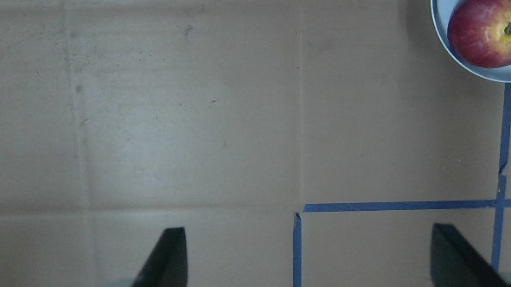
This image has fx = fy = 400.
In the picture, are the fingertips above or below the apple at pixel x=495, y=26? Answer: Below.
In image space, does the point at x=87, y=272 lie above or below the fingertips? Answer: Below.
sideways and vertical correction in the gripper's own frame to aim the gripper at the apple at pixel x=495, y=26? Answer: Right: 18.5 cm / up: 9.6 cm.
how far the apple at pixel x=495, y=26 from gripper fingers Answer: 30.1 cm.
